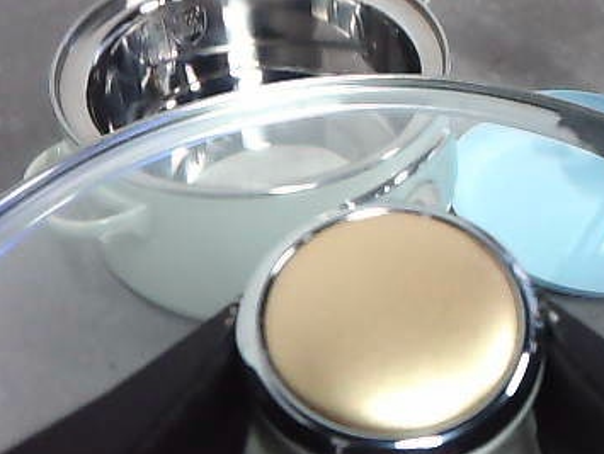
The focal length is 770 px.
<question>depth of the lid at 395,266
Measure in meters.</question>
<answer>The camera is 0.107 meters from the lid at 395,266.</answer>
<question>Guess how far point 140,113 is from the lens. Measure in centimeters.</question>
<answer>Roughly 54.8 centimeters.</answer>
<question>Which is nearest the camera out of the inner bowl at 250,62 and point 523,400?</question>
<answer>Closer: point 523,400</answer>
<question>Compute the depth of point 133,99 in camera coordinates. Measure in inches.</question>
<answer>The depth is 21.3 inches.</answer>
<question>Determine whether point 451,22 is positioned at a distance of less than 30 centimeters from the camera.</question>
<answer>No.</answer>
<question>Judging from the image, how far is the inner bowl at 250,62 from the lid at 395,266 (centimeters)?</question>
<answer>About 49.3 centimeters apart.</answer>
